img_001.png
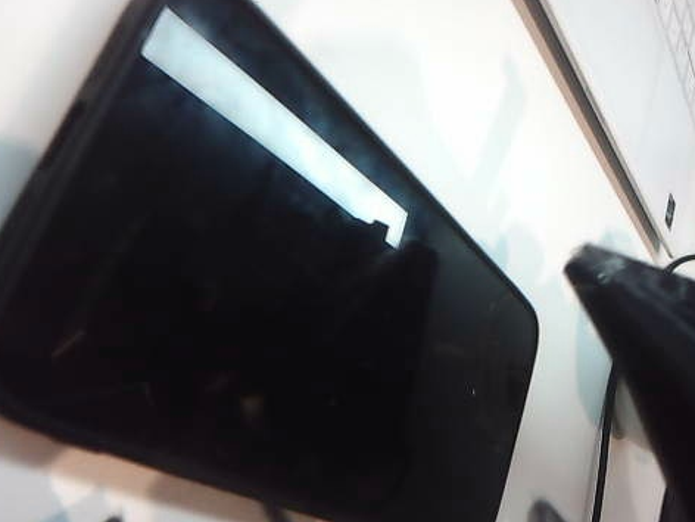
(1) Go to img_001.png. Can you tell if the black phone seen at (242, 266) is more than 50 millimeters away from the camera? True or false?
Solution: True
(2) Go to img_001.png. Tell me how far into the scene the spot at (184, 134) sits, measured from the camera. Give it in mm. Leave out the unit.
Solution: 112
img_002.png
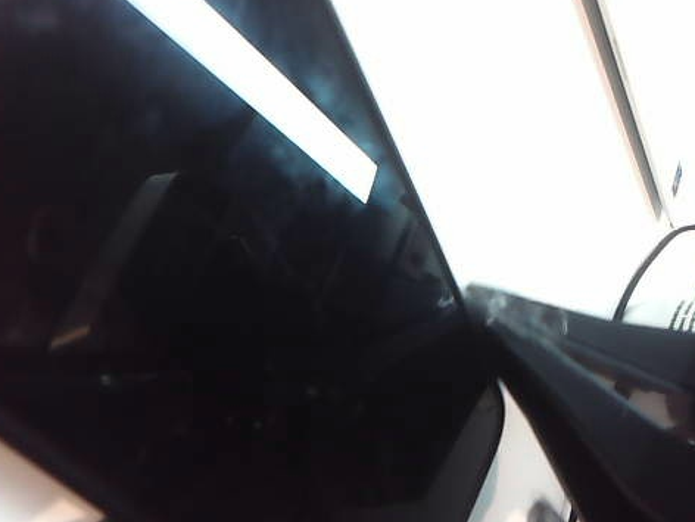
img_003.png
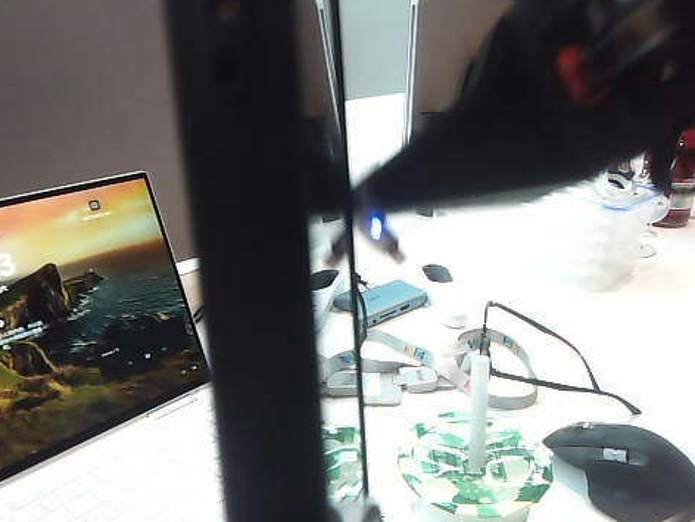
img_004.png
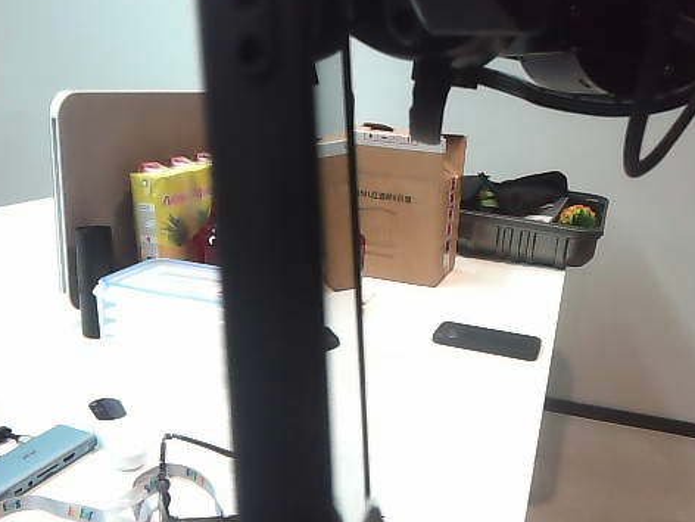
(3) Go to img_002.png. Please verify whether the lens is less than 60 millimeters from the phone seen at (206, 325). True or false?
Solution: False
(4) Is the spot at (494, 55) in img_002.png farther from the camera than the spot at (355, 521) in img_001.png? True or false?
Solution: True
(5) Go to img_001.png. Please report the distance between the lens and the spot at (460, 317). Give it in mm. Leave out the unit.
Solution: 180
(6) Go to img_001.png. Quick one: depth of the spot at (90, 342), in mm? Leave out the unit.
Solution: 102
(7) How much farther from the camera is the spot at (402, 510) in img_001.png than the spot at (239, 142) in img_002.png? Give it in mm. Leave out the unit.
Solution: 57
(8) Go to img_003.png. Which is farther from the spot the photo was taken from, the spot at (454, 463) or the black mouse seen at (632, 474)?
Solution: black mouse seen at (632, 474)
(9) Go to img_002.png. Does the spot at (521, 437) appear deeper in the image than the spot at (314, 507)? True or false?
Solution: True
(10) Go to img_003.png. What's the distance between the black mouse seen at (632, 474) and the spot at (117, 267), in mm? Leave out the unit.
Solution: 432
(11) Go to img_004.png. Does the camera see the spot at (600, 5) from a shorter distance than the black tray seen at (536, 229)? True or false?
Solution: True
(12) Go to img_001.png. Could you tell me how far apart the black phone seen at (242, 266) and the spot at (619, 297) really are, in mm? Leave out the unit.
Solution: 99
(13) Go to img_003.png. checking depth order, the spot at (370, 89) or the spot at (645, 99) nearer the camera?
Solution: spot at (645, 99)
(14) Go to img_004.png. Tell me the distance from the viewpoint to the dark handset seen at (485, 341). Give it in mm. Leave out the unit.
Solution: 1044
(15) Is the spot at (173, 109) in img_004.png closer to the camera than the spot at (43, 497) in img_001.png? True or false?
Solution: False
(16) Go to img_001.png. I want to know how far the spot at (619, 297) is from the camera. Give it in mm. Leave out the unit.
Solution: 167
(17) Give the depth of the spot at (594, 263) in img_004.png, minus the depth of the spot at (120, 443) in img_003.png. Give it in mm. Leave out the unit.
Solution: 1630
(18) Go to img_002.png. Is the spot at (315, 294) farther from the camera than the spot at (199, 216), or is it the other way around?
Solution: spot at (315, 294)
